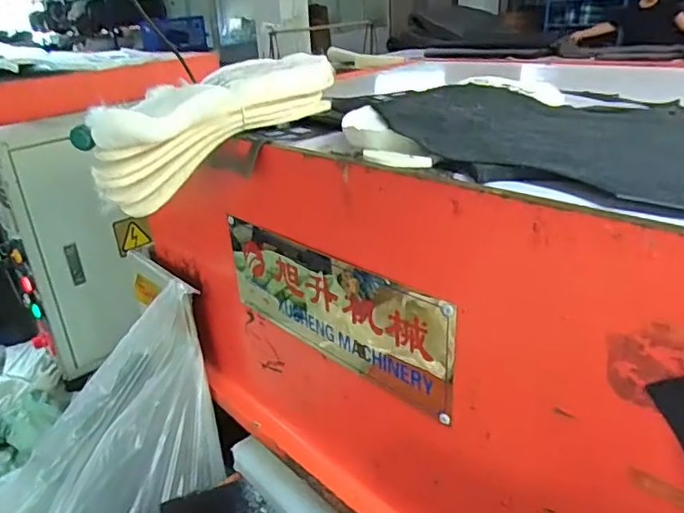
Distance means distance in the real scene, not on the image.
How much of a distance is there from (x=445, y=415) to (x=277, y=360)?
226mm

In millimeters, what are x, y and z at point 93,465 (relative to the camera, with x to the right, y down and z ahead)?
(-288, 242, 614)

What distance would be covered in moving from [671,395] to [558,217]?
10.1 centimetres

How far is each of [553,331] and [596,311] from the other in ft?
0.10

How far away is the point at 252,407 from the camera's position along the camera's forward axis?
0.63m

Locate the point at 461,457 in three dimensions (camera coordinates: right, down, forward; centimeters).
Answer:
(8.8, 14.9, 41.3)

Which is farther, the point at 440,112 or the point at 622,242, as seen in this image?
the point at 440,112

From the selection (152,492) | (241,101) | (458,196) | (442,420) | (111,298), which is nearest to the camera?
(458,196)

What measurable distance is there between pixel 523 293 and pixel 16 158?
891 millimetres

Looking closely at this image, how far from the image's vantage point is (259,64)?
1.828 ft

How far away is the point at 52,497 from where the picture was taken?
0.66 m

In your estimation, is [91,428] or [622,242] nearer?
[622,242]

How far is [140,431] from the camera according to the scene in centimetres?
61.4

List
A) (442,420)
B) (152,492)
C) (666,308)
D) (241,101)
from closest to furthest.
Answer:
1. (666,308)
2. (442,420)
3. (241,101)
4. (152,492)

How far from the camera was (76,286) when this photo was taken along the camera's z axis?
1.04 m

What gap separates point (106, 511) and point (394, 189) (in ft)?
1.62

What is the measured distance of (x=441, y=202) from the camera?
0.34 meters

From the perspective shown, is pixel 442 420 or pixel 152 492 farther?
pixel 152 492

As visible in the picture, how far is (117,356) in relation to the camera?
2.135 ft

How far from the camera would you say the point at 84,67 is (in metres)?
1.15

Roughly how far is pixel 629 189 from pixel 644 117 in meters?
0.18

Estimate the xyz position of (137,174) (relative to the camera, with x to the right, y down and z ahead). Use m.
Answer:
(-0.169, -0.067, 0.440)

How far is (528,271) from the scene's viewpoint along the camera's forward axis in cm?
31.8
